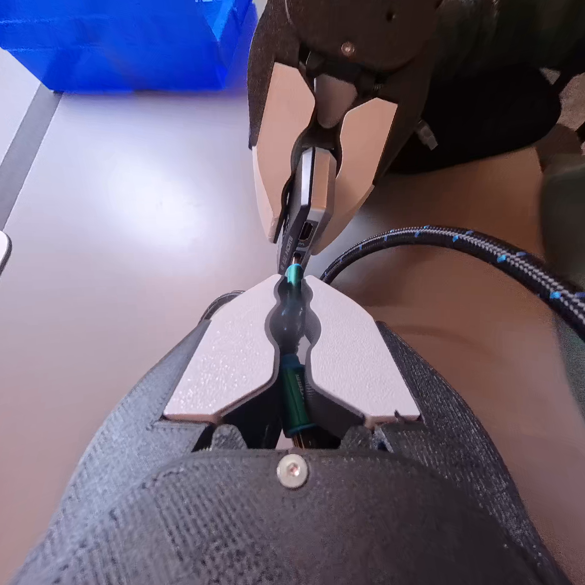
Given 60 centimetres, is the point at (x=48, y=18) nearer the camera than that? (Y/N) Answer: Y.
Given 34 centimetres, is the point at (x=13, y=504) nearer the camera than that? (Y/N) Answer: Y.
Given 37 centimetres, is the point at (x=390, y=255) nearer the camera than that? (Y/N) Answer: Y.
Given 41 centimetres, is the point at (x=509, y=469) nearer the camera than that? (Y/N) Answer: Y.
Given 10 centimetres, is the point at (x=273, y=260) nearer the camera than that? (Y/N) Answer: N.
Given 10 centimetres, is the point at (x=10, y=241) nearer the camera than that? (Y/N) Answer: N.
